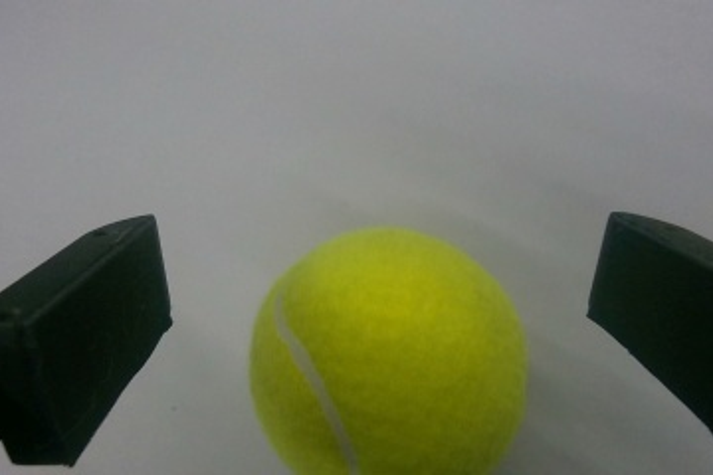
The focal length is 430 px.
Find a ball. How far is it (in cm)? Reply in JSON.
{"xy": [389, 347], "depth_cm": 8.1}
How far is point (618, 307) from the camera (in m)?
0.08
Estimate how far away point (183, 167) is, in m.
0.20
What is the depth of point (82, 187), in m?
0.20
